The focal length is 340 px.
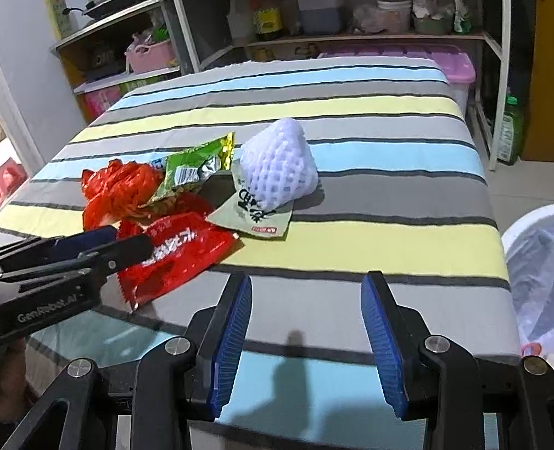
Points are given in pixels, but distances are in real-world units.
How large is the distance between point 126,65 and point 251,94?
1.012 m

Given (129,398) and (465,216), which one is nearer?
(129,398)

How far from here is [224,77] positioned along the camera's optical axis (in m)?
0.516

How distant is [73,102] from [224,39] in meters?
0.779

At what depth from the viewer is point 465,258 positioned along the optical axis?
18.5 centimetres

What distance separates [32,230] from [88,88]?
1.257 metres

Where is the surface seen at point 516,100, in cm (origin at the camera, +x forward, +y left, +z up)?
(81.7, -75.4, 38.4)

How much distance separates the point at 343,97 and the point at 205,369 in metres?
0.369

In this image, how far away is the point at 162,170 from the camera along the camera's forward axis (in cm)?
26.0

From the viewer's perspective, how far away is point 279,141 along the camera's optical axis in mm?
230

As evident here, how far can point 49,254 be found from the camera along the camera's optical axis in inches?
7.85

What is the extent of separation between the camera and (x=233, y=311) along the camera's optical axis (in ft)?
0.320

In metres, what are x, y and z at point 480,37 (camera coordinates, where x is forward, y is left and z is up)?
(0.872, -0.692, 0.638)

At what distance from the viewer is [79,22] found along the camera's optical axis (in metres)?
1.148

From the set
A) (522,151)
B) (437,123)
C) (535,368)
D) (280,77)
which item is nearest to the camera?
(535,368)

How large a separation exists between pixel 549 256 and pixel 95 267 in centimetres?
38.2

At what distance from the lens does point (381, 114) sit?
33.1 centimetres

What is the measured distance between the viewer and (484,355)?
0.140 metres

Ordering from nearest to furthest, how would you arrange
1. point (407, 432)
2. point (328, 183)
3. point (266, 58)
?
point (407, 432), point (328, 183), point (266, 58)

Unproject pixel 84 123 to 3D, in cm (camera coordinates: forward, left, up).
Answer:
(139.4, 94.6, 46.8)

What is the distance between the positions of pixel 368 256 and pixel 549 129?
1104 mm

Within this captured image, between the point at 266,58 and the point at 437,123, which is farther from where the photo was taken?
the point at 266,58
